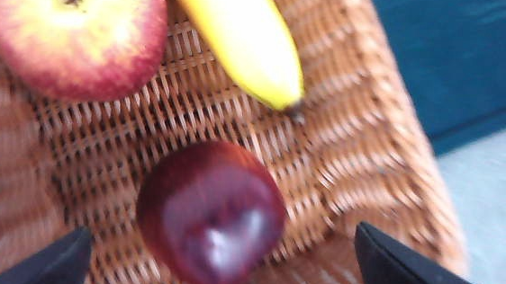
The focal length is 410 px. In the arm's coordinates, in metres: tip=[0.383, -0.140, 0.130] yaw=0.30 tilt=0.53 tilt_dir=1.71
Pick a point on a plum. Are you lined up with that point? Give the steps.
Plum: at (212, 214)
Going straight down, the gripper lands at: (220, 229)
Gap right in the picture ≈ -0.003 m
Gap up in the picture ≈ 0.006 m
Picture right, in the arm's axes = (cos(yaw), sin(yaw)) = (cos(0.30), sin(0.30)) = (0.955, 0.296)
Picture up, in the arm's axes = (-sin(yaw), cos(yaw)) = (-0.296, 0.955)
Move = gap right · picture right + gap up · picture up = -0.003 · (0.955, 0.296) + 0.006 · (-0.296, 0.955) = (-0.005, 0.005) m
New position = tip + move = (0.383, -0.140) + (-0.005, 0.005) = (0.378, -0.135) m
Distance to move = √((-0.005)² + 0.005²) = 0.007 m
Lined up (within 0.02 m)? 0.007 < 0.02, so yes
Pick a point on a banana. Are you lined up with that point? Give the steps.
Banana: at (227, 11)
Going straight down, the gripper lands at: (220, 229)
Gap right in the picture ≈ 0.005 m
Gap up in the picture ≈ 0.096 m
Picture right, in the arm's axes = (cos(yaw), sin(yaw)) = (cos(0.30), sin(0.30)) = (0.955, 0.296)
Picture up, in the arm's axes = (-sin(yaw), cos(yaw)) = (-0.296, 0.955)
Move = gap right · picture right + gap up · picture up = 0.005 · (0.955, 0.296) + 0.096 · (-0.296, 0.955) = (-0.024, 0.093) m
New position = tip + move = (0.383, -0.140) + (-0.024, 0.093) = (0.359, -0.047) m
Distance to move = √((-0.024)² + 0.093²) = 0.096 m
Lined up (within 0.02 m)? 0.096 ≥ 0.02, so no
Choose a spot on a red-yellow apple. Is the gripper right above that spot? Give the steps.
Red-yellow apple: at (77, 11)
Going straight down, the gripper lands at: (220, 229)
Gap right in the picture ≈ -0.053 m
Gap up in the picture ≈ 0.079 m
Picture right, in the arm's axes = (cos(yaw), sin(yaw)) = (cos(0.30), sin(0.30)) = (0.955, 0.296)
Picture up, in the arm's axes = (-sin(yaw), cos(yaw)) = (-0.296, 0.955)
Move = gap right · picture right + gap up · picture up = -0.053 · (0.955, 0.296) + 0.079 · (-0.296, 0.955) = (-0.074, 0.060) m
New position = tip + move = (0.383, -0.140) + (-0.074, 0.060) = (0.309, -0.080) m
Distance to move = √((-0.074)² + 0.060²) = 0.095 m
Lined up (within 0.02 m)? 0.095 ≥ 0.02, so no
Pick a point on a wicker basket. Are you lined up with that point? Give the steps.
Wicker basket: at (361, 146)
Going straight down, the gripper lands at: (220, 229)
Gap right in the picture ≈ 0.069 m
Gap up in the picture ≈ 0.036 m
Picture right, in the arm's axes = (cos(yaw), sin(yaw)) = (cos(0.30), sin(0.30)) = (0.955, 0.296)
Picture up, in the arm's axes = (-sin(yaw), cos(yaw)) = (-0.296, 0.955)
Move = gap right · picture right + gap up · picture up = 0.069 · (0.955, 0.296) + 0.036 · (-0.296, 0.955) = (0.055, 0.055) m
New position = tip + move = (0.383, -0.140) + (0.055, 0.055) = (0.438, -0.085) m
Distance to move = √(0.055² + 0.055²) = 0.078 m
Lined up (within 0.02 m)? 0.078 ≥ 0.02, so no
